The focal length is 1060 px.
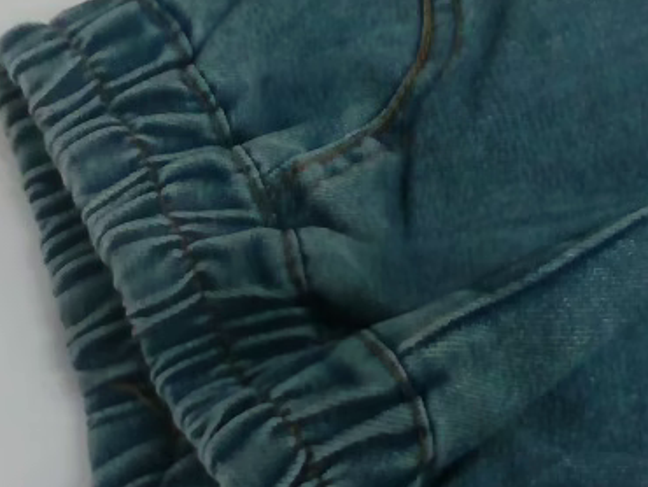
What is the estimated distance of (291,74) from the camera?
0.296 meters

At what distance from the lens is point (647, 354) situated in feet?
0.889

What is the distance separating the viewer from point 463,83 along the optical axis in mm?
297

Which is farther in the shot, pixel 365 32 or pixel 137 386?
pixel 365 32

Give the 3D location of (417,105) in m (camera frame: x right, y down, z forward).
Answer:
(0.025, -0.037, 0.294)

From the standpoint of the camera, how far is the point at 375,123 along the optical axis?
29.0cm

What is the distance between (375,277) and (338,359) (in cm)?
2.5

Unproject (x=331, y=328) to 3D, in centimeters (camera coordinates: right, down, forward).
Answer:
(0.2, 2.1, 26.0)

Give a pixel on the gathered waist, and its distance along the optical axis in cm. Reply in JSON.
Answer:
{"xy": [254, 419], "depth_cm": 24.0}

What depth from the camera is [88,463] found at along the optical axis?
0.820 ft

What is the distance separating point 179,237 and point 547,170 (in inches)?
3.97

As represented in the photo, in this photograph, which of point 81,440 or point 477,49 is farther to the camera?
point 477,49

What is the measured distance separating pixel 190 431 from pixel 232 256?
0.045m

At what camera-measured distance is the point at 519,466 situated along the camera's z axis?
25.4cm

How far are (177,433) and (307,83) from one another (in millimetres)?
104

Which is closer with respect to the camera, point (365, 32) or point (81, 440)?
point (81, 440)

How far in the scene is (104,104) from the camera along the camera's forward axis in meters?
0.279

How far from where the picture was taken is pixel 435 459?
0.248m
